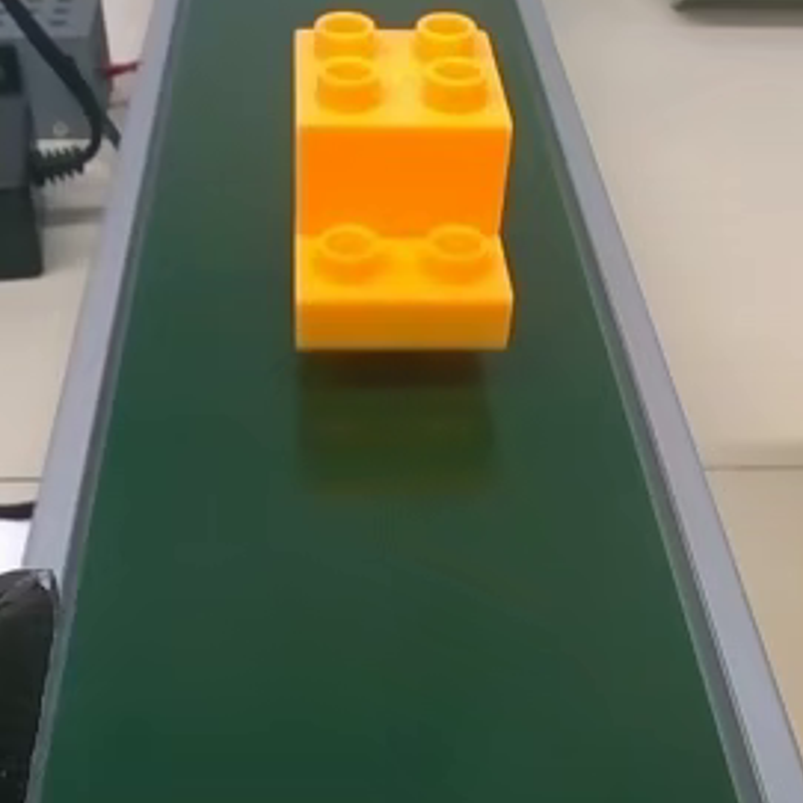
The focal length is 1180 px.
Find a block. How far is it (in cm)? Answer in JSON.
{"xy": [371, 288], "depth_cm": 17.6}
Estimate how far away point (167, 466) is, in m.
0.173
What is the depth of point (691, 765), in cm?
13.8
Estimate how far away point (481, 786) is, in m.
0.135
